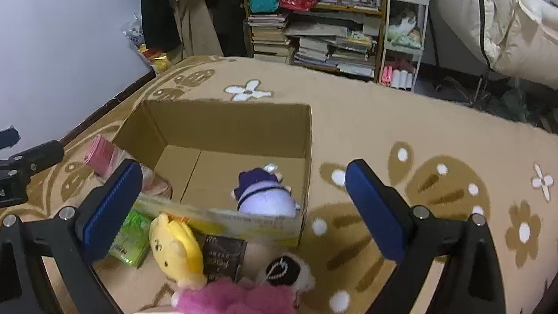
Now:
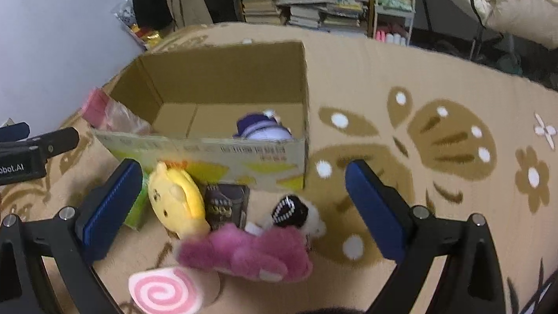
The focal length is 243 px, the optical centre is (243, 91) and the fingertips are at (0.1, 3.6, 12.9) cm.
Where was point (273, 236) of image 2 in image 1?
[265, 294]
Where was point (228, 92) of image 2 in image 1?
[231, 143]
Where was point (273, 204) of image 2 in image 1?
[268, 261]
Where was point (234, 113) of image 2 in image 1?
[237, 163]
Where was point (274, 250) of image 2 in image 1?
[265, 307]
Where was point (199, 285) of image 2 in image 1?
out of view
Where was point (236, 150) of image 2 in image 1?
[236, 219]
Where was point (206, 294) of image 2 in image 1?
out of view
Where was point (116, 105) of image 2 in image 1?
[120, 154]
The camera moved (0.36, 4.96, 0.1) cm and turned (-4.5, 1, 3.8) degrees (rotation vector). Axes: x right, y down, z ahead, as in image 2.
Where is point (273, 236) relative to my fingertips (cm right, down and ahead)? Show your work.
In image 1: (265, 294)
Lens distortion: too large to triangulate
Depth by eye ≈ 17.8 cm
Right of the camera ≈ 2.5 cm
Down from the camera ≈ 12.3 cm
Offset = (right, down, depth) - fingertips = (2.5, 12.3, 17.8) - (0.1, 3.6, 12.9) = (2.4, 8.7, 4.9) cm
If I closed now, would that point be between the fingertips? no
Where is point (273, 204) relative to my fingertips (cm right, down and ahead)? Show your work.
In image 1: (268, 261)
Lens distortion: too large to triangulate
Depth by eye ≈ 25.7 cm
Right of the camera ≈ 3.5 cm
Down from the camera ≈ 13.1 cm
Offset = (right, down, depth) - fingertips = (3.5, 13.1, 25.7) - (0.1, 3.6, 12.9) = (3.4, 9.5, 12.8) cm
If I closed now, would that point be between the fingertips? no
